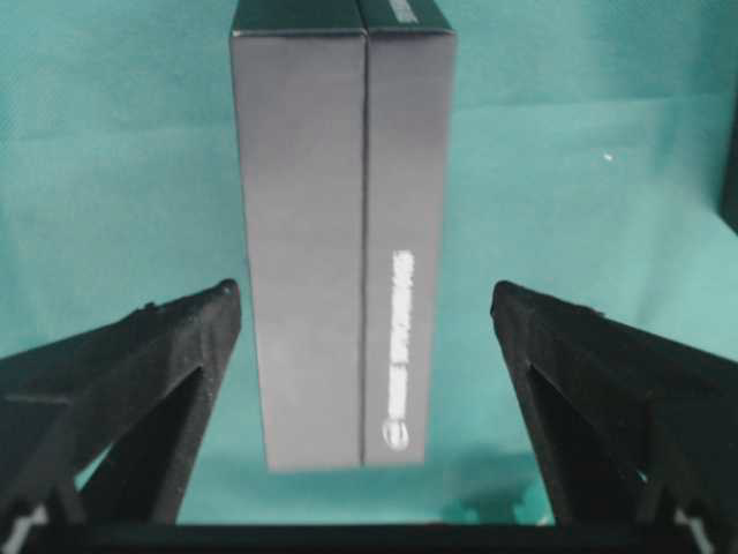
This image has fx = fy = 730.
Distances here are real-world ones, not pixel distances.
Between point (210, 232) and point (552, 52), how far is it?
Roughly 143mm.

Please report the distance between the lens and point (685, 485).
87mm from the camera.

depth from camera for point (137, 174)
Approximately 268mm.

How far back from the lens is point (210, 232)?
Roughly 284mm from the viewpoint.

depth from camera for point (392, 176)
Point (392, 176) sits about 186mm away.

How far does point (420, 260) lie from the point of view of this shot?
Somewhere near 201mm.

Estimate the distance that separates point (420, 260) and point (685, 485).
Around 119mm, point to point.

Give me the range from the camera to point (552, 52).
Close to 260mm.

